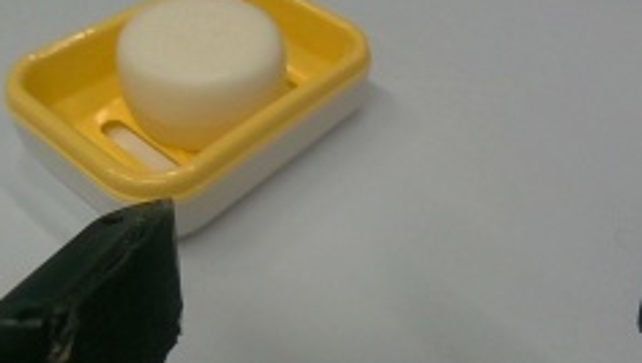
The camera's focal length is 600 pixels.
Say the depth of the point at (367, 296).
About 0.214 m
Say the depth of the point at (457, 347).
About 0.202 m
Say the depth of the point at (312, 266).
About 0.221 m
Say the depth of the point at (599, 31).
About 0.352 m
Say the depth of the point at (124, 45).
About 0.229 m
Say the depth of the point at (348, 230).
About 0.234 m
